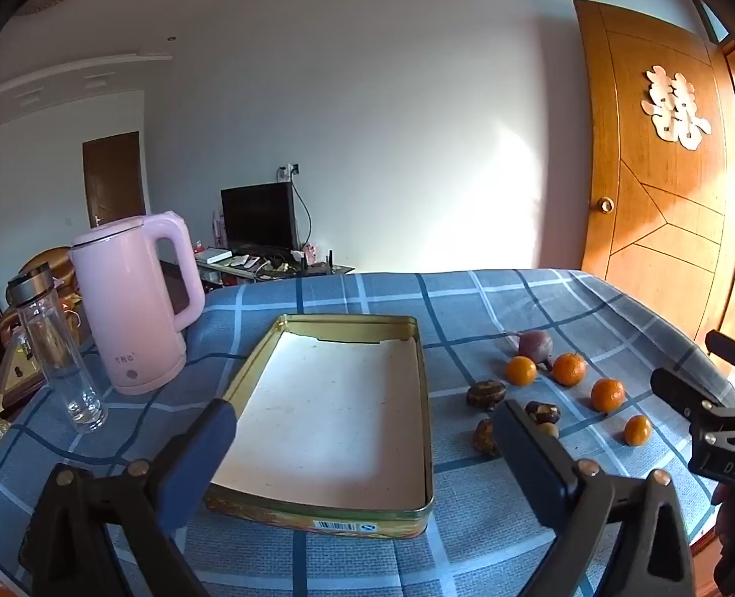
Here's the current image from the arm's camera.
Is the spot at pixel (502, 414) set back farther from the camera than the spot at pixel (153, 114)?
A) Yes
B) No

B

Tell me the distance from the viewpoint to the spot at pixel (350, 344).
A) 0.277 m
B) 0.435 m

B

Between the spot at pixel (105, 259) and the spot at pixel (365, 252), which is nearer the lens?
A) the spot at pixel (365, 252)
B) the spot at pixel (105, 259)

B

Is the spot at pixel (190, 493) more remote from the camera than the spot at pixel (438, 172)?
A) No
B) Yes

A

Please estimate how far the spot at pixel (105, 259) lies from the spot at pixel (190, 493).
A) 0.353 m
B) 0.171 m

A

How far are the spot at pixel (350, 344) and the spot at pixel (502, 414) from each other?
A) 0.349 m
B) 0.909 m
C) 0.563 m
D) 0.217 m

A

